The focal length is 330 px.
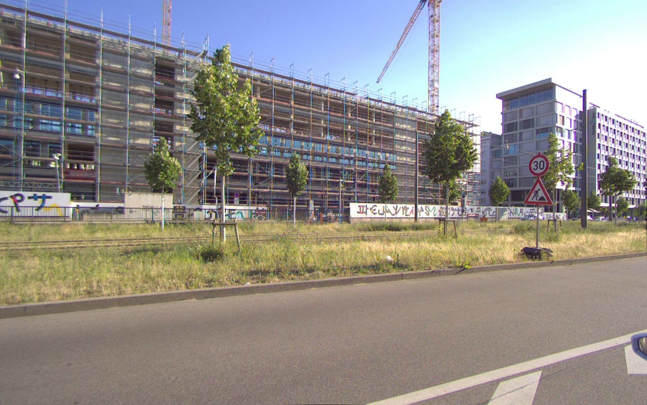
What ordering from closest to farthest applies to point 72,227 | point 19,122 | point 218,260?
point 218,260 → point 72,227 → point 19,122

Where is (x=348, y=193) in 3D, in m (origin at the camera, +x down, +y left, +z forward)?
(-1.81, -3.81, 55.84)

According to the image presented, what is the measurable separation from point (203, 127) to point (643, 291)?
34.9 feet

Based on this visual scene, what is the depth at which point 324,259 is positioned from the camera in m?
8.24

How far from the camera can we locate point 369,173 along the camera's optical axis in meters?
58.4

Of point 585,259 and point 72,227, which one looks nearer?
point 585,259

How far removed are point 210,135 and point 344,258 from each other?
522 cm

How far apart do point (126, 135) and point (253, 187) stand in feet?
52.5

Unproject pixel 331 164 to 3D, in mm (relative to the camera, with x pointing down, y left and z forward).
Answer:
(-6093, -857, 52054)

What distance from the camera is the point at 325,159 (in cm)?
5355

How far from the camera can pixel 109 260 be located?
7.98 m

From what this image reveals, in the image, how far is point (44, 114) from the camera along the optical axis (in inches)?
1312

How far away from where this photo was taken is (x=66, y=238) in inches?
593

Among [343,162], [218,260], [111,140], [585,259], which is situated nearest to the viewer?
[218,260]

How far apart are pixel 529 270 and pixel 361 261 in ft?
12.9

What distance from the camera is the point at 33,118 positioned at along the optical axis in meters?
34.1

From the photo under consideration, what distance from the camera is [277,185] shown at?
161ft

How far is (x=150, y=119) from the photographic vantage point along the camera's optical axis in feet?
131

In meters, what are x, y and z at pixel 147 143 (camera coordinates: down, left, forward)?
(-7.08, 21.42, 39.80)

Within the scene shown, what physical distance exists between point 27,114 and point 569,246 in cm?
4480

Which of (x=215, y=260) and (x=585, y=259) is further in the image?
(x=585, y=259)

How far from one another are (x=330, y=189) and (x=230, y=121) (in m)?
42.3

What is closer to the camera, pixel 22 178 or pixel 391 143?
pixel 22 178
